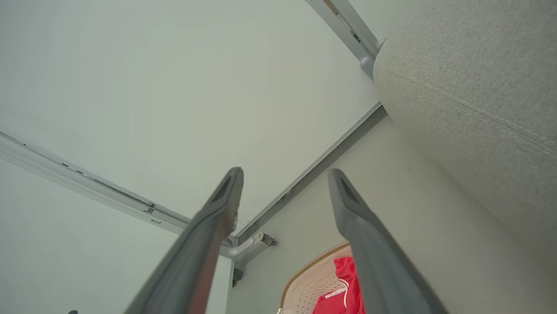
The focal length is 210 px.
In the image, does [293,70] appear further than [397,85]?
Yes

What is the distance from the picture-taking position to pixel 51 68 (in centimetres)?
62.3

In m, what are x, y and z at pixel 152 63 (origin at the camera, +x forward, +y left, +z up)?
(0.643, 0.384, 0.282)

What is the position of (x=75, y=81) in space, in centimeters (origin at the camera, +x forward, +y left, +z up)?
(65.0, 64.0, 23.5)

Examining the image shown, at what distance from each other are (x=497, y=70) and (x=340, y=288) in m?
0.537

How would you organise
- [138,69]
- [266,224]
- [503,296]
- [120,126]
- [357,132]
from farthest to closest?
[266,224] → [357,132] → [120,126] → [138,69] → [503,296]

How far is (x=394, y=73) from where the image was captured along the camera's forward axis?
1.169 feet

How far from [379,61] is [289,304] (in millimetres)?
580

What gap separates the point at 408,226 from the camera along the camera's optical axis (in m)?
0.524

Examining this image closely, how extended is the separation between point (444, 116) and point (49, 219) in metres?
0.981

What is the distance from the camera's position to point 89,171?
2.688ft

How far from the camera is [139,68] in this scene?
64.8 centimetres

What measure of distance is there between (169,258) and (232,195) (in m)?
0.034

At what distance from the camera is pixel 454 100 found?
0.793ft

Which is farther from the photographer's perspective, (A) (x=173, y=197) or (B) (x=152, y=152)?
(A) (x=173, y=197)

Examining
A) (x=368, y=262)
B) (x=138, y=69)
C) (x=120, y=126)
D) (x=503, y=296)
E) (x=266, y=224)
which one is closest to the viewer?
(x=368, y=262)

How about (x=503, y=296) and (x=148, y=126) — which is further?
(x=148, y=126)

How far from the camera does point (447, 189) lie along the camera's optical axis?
0.497m

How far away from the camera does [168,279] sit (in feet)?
0.190

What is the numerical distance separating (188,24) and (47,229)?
2.361 ft

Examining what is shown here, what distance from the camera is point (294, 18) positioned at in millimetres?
609

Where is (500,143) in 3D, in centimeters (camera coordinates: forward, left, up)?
(19.4, -21.2, 1.2)

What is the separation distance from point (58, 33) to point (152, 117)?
33.6cm
